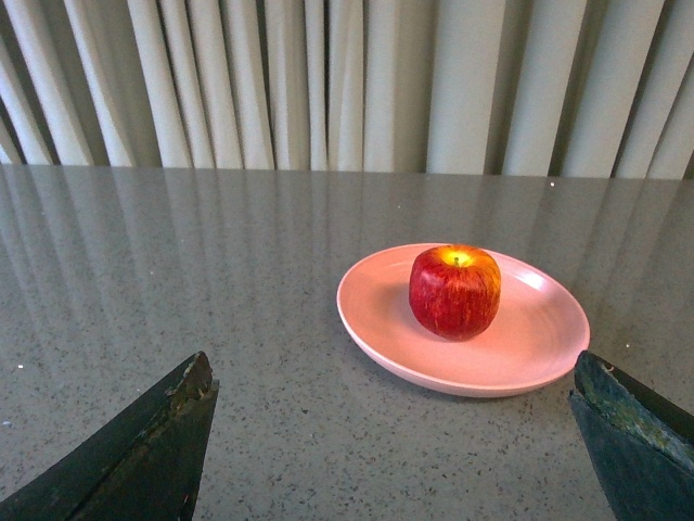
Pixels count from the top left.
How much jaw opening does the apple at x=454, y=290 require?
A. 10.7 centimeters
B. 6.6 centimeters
B

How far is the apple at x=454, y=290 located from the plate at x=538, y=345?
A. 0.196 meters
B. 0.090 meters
B

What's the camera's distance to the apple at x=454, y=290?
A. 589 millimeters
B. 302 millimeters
B

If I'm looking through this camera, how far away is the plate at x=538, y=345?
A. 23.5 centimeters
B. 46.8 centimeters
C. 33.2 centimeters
C

